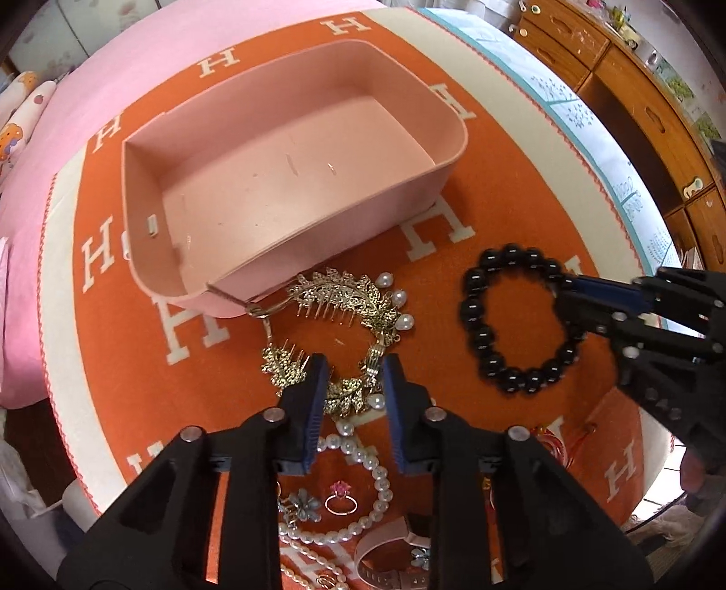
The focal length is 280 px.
In this image, is the empty pink box at (x=290, y=181) over 31 centimetres away from the camera? Reply YES or NO.
NO
i need the depth for the flower clip at (x=304, y=504)
(Unit: cm) No need to be exact.
11 centimetres
How distant is the flower clip at (x=304, y=504) from the empty pink box at (x=290, y=181), in cm? No need to be exact.
18 centimetres
